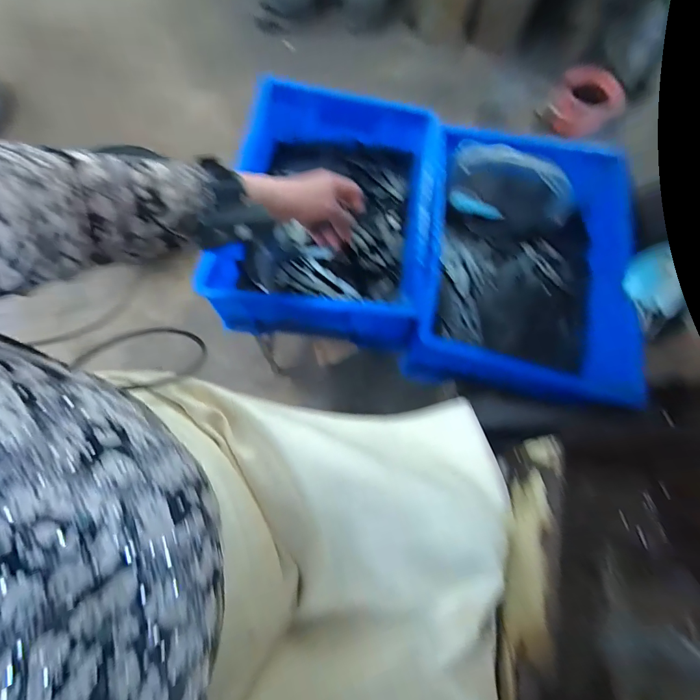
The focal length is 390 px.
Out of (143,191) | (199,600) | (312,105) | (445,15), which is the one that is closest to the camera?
(199,600)

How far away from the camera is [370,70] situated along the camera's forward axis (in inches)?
75.31

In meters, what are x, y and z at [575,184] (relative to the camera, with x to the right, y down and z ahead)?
(0.366, -0.269, 0.626)

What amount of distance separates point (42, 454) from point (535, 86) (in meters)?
2.31

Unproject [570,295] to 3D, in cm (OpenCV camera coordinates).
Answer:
(34.8, -8.7, 60.9)

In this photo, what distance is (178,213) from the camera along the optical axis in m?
0.35

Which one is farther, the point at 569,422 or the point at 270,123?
the point at 270,123

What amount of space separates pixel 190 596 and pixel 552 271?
0.66 m

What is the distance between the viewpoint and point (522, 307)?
2.058 feet

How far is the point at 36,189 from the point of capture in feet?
0.78

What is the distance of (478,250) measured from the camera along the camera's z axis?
66.2cm

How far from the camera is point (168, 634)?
15.7cm

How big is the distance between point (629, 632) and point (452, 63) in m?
2.11

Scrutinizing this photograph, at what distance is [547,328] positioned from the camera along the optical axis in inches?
23.71

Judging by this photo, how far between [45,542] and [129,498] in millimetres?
30

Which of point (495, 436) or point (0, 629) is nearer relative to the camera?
point (0, 629)

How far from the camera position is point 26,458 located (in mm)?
144

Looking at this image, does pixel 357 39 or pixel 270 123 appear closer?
pixel 270 123

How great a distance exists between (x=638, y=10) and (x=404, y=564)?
2.20 m

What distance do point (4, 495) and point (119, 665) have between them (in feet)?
0.25

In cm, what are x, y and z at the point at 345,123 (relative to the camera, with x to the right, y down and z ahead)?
(-0.9, -41.1, 69.9)

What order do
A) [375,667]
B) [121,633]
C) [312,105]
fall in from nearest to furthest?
[121,633], [375,667], [312,105]

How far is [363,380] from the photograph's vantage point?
1257mm
